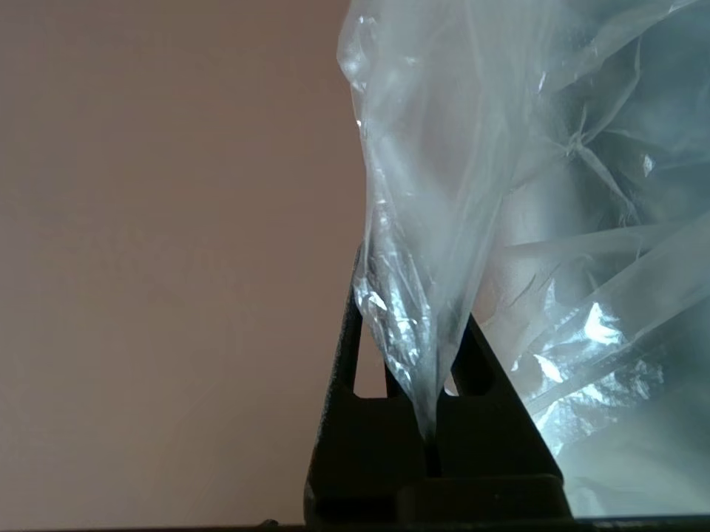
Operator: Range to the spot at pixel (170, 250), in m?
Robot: It's 0.380 m away.
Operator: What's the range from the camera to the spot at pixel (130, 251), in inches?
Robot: Looks like 15.3 in.
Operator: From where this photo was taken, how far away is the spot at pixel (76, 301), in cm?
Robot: Estimated at 39.5 cm.
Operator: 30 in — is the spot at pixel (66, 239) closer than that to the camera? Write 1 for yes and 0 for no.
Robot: 1
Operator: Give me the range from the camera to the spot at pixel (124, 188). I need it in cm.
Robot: I'd estimate 38.6 cm.
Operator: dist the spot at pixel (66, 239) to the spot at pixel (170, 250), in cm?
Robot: The distance is about 9.1 cm.
